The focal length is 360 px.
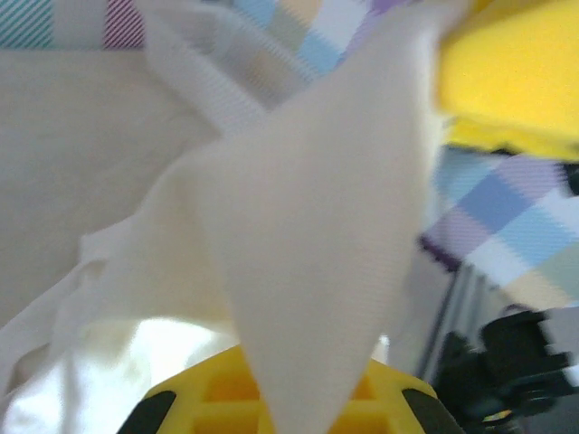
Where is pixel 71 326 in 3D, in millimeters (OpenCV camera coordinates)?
(-158, 80, 260)

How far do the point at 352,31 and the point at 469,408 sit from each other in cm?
62.5

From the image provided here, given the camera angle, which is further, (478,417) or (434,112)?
(478,417)

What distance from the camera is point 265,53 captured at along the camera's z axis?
28.64 inches

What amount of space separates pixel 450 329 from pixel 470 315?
7.6cm

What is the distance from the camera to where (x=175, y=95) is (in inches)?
24.20

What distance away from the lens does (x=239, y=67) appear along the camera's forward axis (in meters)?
0.762

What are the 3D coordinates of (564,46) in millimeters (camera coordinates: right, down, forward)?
(53, -32, 66)

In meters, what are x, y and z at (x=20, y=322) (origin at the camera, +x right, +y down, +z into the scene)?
(-0.204, 0.081, 0.272)

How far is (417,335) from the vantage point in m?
0.495

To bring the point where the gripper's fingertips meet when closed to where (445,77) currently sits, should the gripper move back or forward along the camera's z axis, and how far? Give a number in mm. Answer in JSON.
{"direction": "back", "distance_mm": 20}

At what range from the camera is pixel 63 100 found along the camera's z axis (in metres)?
0.481

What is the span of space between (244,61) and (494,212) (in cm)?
58.0

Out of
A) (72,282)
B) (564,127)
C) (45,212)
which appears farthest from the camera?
(45,212)

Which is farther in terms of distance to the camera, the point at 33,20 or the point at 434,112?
the point at 33,20

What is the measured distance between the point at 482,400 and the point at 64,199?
50.8cm

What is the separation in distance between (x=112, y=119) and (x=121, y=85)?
9.5cm

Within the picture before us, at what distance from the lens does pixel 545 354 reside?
34.4 centimetres

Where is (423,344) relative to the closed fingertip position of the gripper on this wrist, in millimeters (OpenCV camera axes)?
(193, 141, 397)

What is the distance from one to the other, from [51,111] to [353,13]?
20.63 inches

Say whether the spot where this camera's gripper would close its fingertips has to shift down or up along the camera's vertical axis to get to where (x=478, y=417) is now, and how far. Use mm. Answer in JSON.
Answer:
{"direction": "down", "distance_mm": 190}

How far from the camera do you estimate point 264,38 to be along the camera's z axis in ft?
2.354

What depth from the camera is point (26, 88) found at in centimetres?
46.4

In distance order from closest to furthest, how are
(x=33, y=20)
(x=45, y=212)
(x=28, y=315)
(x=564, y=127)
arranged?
(x=564, y=127) < (x=28, y=315) < (x=45, y=212) < (x=33, y=20)

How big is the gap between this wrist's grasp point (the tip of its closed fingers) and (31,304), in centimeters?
29.1

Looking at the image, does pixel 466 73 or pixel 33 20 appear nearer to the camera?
pixel 466 73

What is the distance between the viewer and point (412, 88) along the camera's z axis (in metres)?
0.072
